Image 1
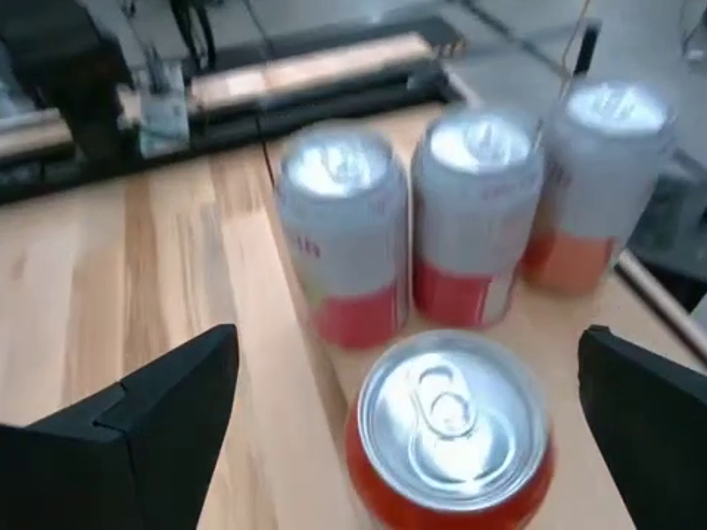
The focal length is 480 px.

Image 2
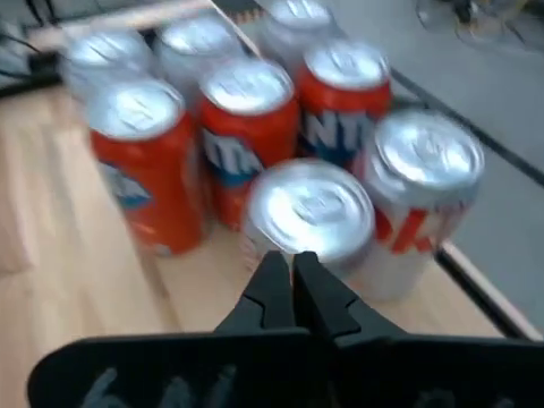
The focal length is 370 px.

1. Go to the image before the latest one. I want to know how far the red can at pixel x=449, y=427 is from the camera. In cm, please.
about 16.4 cm
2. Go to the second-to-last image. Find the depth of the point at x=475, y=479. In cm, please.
about 15.3 cm
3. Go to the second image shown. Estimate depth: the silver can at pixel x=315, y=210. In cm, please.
about 16.8 cm
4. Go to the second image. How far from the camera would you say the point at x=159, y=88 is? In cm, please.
about 22.2 cm
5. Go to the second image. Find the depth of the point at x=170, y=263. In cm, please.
about 28.8 cm
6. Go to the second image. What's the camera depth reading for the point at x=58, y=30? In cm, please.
about 60.6 cm
